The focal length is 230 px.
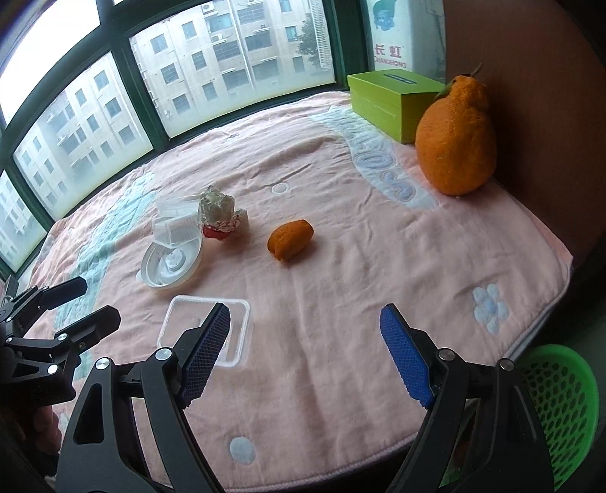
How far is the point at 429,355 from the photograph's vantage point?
0.07m

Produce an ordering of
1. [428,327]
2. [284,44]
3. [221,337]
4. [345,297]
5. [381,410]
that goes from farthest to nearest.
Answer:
[284,44] → [345,297] → [428,327] → [381,410] → [221,337]

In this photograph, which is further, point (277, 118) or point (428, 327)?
point (277, 118)

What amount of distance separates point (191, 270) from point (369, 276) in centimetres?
18.3

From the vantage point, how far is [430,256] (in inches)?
7.77

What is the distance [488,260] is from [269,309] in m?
0.22

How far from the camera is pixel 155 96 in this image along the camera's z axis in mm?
460

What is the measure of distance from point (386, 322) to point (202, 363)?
0.09 meters

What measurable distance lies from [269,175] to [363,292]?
0.757 feet

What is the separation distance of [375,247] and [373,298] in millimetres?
54

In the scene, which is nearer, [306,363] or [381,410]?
[381,410]

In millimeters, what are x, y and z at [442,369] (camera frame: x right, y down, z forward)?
(49, 44, 64)

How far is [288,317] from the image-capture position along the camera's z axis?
0.19 metres

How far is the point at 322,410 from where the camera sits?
0.14 m

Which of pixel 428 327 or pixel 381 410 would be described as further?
pixel 428 327

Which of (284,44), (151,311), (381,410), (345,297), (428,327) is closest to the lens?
(381,410)

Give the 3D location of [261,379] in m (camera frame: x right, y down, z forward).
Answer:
(-0.034, 0.105, 0.158)

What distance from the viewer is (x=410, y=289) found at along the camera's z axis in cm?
18.3

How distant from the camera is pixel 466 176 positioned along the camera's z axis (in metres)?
0.20

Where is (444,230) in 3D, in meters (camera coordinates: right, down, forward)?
(0.145, -0.015, 0.213)

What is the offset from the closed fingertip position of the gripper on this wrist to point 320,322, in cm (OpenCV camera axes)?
(1.2, 2.6, 5.3)

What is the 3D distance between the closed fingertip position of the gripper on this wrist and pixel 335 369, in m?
0.07

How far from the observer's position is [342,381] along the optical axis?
14.7 centimetres

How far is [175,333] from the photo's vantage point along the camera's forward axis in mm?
197

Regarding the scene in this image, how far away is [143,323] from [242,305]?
0.13 metres

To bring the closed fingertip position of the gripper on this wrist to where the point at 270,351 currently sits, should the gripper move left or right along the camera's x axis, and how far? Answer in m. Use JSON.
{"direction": "left", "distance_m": 0.029}

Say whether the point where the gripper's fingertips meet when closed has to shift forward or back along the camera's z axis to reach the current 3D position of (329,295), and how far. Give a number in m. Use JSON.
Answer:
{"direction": "forward", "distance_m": 0.066}
